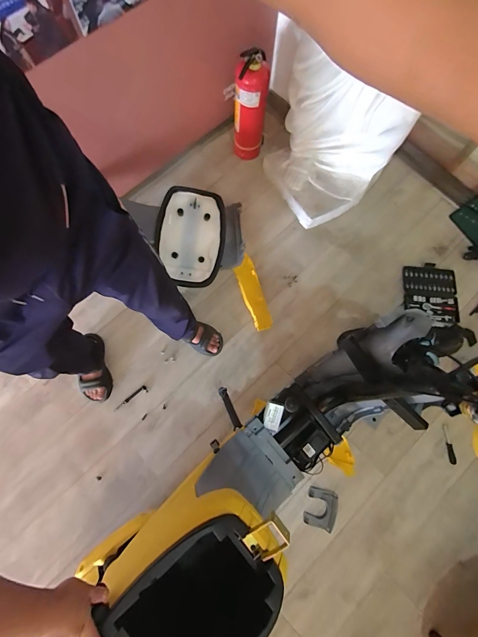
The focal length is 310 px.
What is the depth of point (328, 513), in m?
1.11
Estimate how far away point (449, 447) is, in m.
1.18
